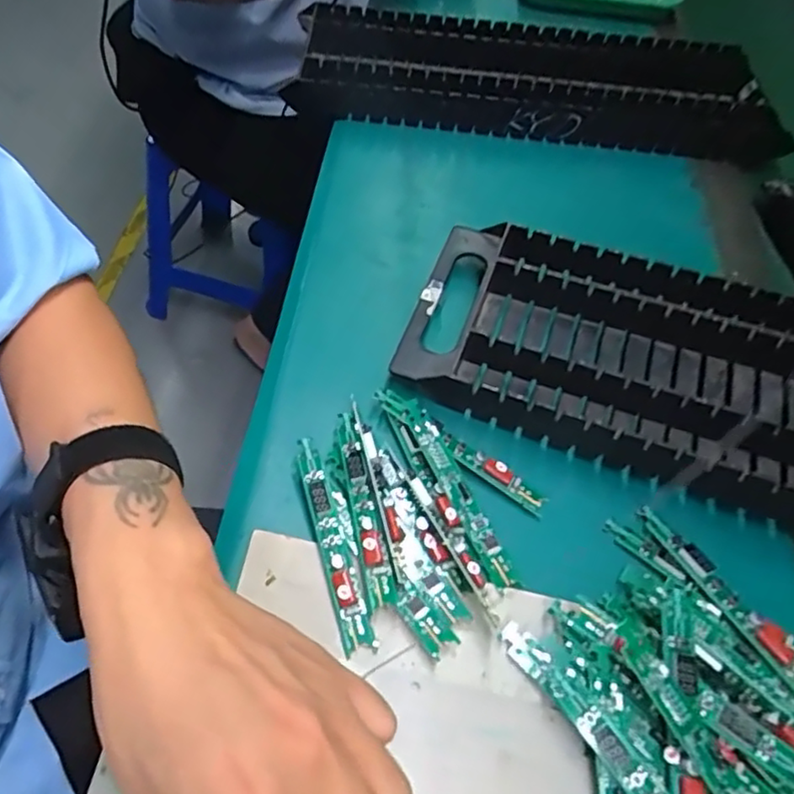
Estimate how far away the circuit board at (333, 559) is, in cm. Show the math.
Opposite edges: (310, 440), (363, 647)
True size ≈ 10.8 cm
Size in the image = √((363 − 310)² + (647 − 440)²) = 214 px
Focal length ≈ 650 px
Depth = focal length × true size ÷ size in the image = 650 × 10.8 ÷ 214 = 32.8 cm
